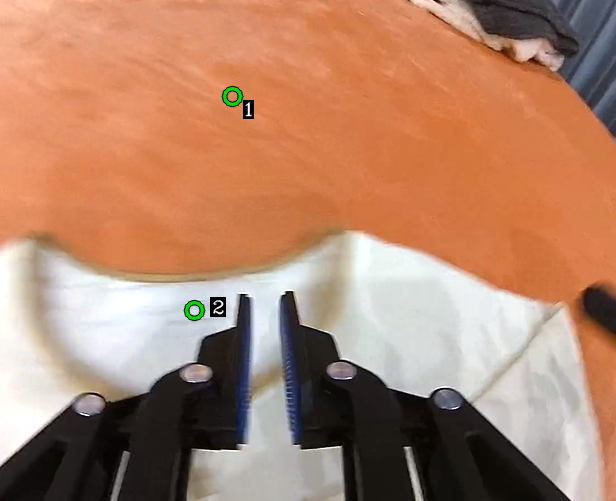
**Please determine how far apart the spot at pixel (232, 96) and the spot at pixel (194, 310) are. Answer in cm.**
About 18.8 centimeters, straight-line.

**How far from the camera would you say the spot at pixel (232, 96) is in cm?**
26.1 centimeters.

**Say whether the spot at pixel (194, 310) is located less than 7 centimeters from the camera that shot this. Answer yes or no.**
no

